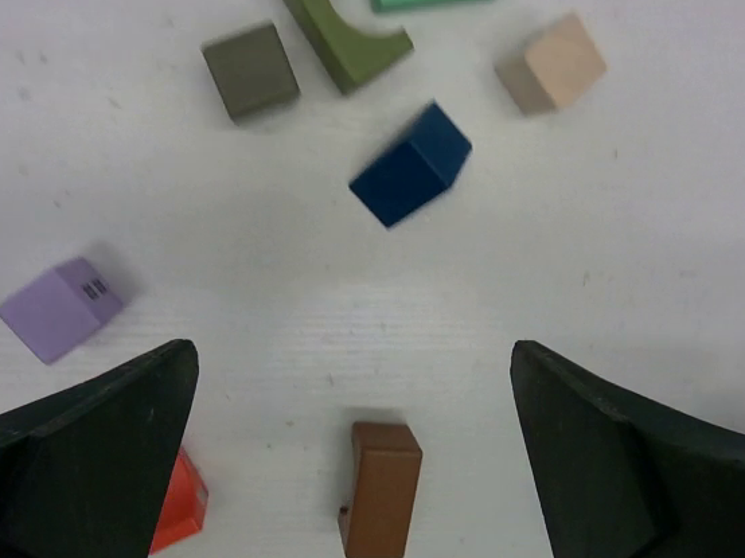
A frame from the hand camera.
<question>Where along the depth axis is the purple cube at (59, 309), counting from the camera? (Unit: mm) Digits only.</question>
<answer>203</answer>
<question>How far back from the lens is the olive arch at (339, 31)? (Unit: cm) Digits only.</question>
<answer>20.0</answer>
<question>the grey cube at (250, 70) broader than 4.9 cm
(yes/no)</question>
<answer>no</answer>
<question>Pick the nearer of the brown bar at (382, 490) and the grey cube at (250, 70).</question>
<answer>grey cube</answer>
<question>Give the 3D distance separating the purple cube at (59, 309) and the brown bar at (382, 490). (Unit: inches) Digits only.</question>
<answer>6.3</answer>
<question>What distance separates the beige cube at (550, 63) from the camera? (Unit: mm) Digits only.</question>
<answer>221</answer>
